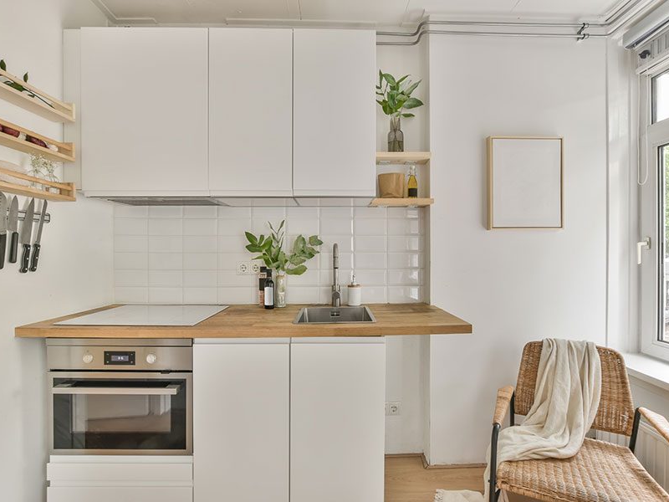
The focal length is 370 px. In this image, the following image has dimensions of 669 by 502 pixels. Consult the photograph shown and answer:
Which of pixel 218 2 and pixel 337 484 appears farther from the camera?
pixel 218 2

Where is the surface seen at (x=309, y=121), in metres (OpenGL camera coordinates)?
(-0.13, 0.66, -1.88)

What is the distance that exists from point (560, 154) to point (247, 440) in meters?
2.32

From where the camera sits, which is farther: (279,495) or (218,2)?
(218,2)

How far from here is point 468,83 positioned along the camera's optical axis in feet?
7.28

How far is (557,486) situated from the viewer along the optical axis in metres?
1.42

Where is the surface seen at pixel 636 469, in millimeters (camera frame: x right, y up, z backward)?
(1253, -907, -1536)

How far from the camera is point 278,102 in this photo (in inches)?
73.7

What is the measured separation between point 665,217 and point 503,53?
52.9 inches

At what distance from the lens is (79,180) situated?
1849 mm

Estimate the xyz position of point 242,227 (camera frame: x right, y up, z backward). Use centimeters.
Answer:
(-57, 14, -227)

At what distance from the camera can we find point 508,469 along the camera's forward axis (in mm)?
1515

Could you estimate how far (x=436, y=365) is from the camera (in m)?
2.21

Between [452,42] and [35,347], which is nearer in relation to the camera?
[35,347]

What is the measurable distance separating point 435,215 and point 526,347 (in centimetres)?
88

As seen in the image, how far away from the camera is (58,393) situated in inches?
63.8

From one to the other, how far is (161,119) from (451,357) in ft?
6.84

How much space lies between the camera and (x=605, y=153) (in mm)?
2264

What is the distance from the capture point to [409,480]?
2084 mm

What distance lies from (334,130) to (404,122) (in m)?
0.64

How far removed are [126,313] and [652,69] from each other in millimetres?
3217
